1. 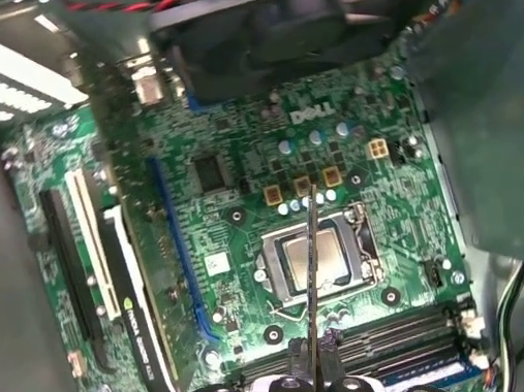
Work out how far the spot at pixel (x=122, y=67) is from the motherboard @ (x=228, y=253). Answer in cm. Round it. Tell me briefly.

Around 12 cm, point to point.

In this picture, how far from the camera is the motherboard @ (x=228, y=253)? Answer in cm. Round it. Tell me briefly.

Estimated at 25 cm.

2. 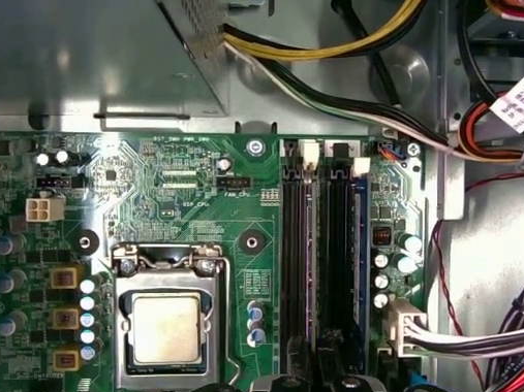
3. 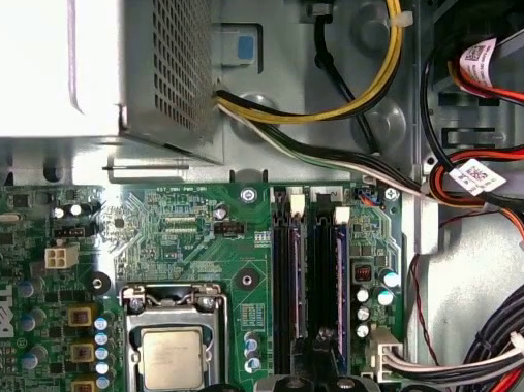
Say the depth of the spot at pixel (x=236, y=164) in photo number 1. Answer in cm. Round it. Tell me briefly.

The camera is 25 cm from the spot at pixel (x=236, y=164) in photo number 1.

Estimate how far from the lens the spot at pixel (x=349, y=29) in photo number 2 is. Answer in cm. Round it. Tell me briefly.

That's 20 cm.

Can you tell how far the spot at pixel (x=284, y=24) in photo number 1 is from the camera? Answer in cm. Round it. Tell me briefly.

Its depth is about 13 cm.

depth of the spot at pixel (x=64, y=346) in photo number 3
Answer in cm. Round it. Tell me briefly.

Approximately 21 cm.

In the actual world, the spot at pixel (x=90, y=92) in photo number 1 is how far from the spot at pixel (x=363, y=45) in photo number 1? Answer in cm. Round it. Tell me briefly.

Looks like 12 cm.

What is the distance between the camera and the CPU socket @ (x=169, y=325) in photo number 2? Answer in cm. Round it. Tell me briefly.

18 cm or so.

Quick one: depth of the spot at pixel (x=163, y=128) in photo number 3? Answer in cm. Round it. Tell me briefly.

Looks like 9 cm.

